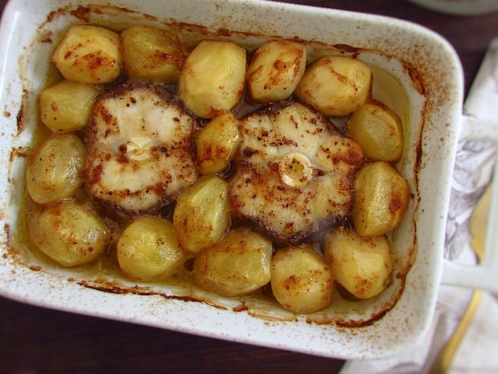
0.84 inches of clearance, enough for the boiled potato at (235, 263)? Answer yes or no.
No

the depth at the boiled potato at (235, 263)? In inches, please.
18.2

